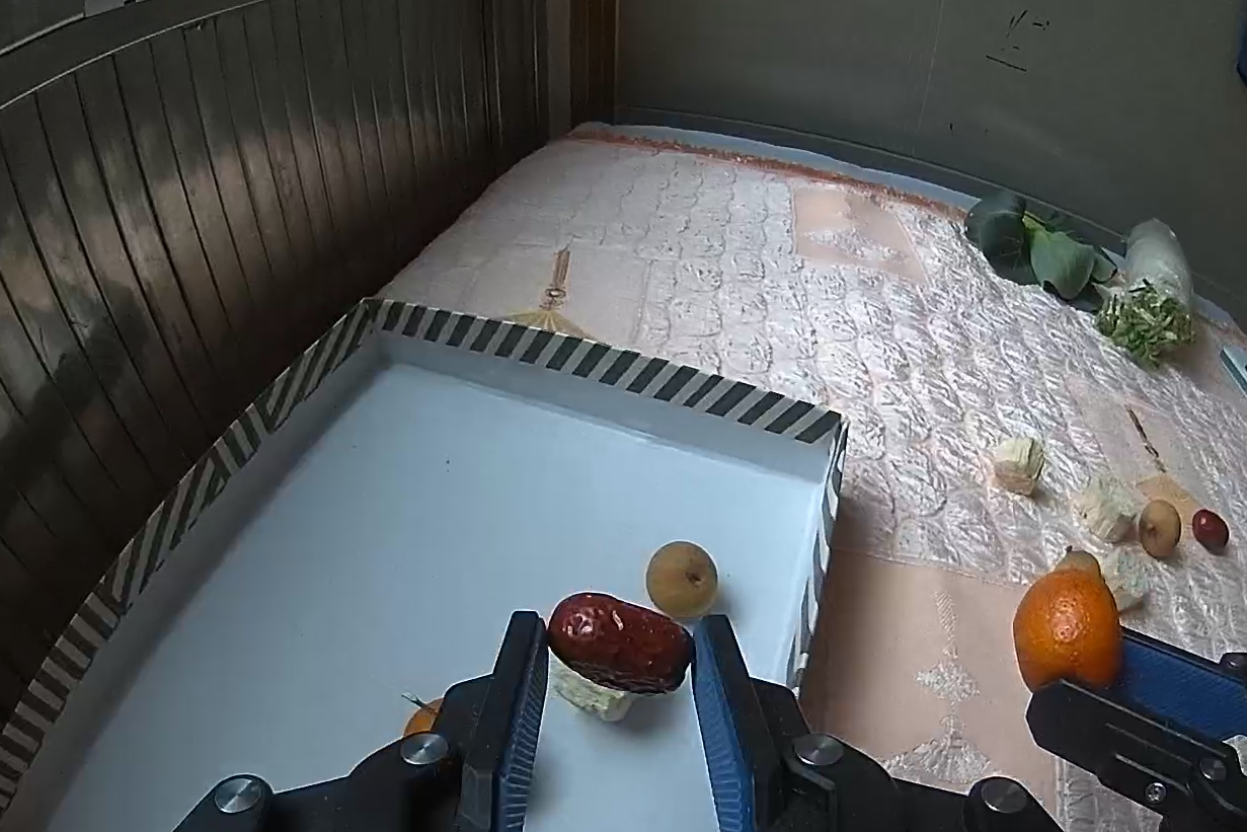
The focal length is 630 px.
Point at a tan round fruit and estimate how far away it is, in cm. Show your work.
Pixel: (683, 581)
Edges: (645, 580), (717, 580)
Apparent size = 717 - 645 = 72 px
Real size ≈ 2.3 cm
Distance = focal length * real size / apparent size = 630 * 2.3 / 72 = 20.1 cm
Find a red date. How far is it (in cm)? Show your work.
Pixel: (621, 645)
Edges: (604, 685), (632, 604)
Apparent size = sqrt((632 - 604)^2 + (685 - 604)^2) = 86 px
Real size ≈ 1.7 cm
Distance = focal length * real size / apparent size = 630 * 1.7 / 86 = 12.5 cm
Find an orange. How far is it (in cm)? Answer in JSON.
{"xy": [1066, 626], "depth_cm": 11.5}
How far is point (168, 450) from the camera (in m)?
0.269
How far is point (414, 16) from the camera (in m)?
0.348
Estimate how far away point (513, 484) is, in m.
0.247
